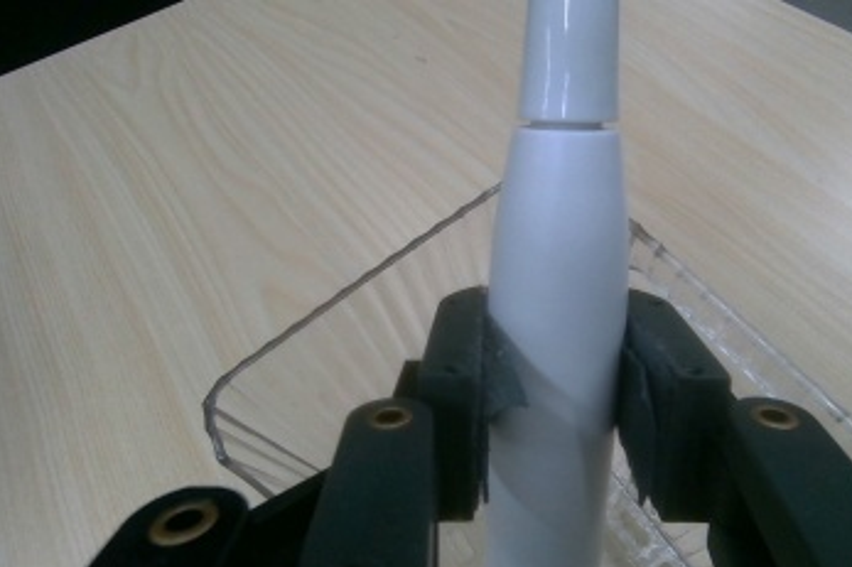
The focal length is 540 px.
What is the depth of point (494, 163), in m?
0.280
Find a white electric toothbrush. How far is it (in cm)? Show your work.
Position in the image: (556, 298)
Edge pixels: (489, 293), (624, 295)
Size in pixels = sqrt((624 - 489)^2 + (295 - 293)^2) = 135 px
True size: about 2.2 cm
Depth = focal length * true size / size in pixels = 540 * 2.2 / 135 = 8.8 cm
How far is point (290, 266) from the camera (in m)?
0.253
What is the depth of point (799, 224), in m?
0.244
